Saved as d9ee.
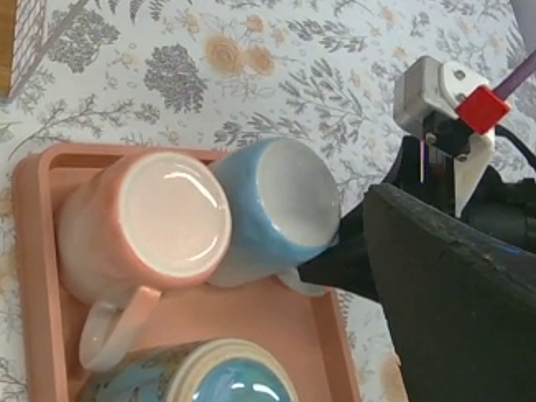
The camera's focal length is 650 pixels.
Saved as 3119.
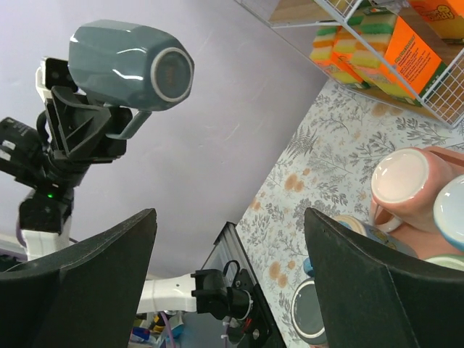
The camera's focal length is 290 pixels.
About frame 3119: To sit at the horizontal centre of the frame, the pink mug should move left.
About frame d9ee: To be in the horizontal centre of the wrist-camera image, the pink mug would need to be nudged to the right.
